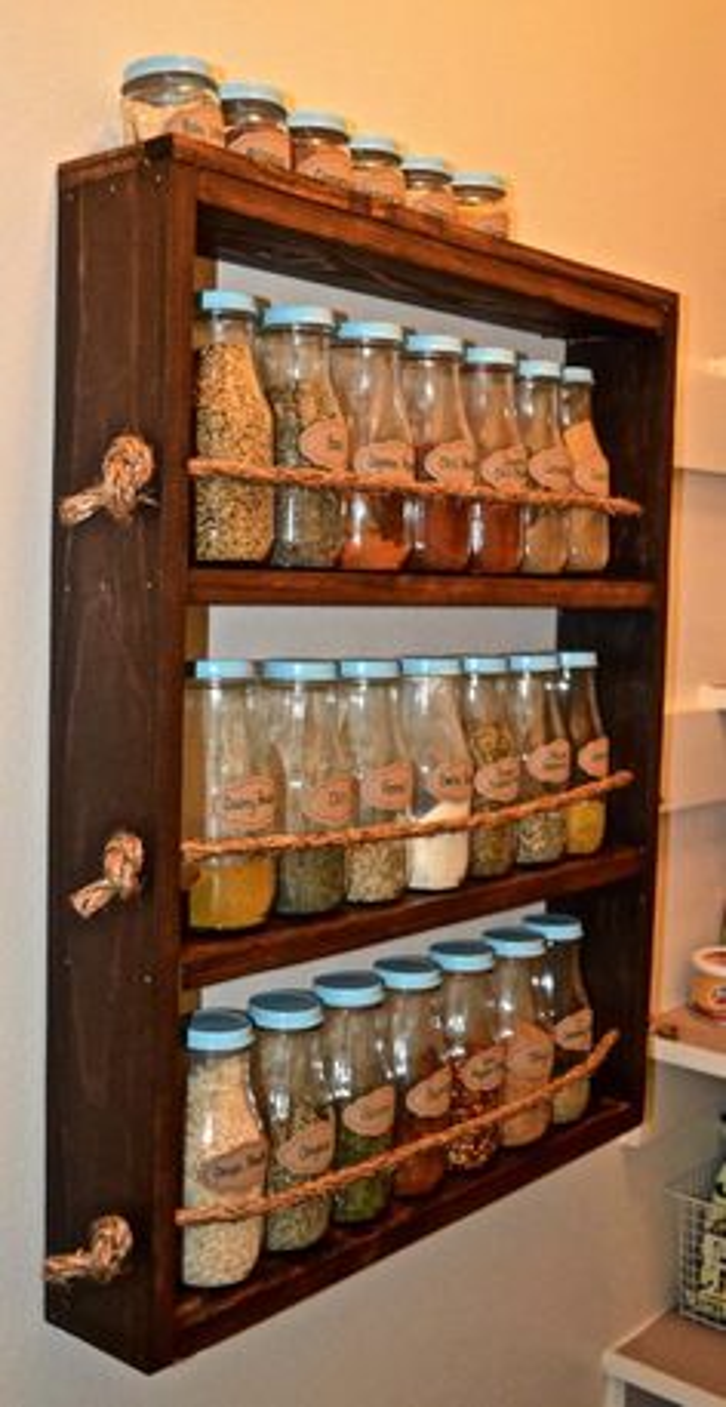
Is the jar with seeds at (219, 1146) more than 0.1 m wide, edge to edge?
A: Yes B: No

B

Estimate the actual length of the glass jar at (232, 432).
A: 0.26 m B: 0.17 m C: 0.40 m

B

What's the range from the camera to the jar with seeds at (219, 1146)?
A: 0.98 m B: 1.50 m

B

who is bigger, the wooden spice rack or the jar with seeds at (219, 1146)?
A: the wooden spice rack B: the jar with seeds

A

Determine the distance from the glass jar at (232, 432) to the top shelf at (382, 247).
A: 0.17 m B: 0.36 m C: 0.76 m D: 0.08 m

A

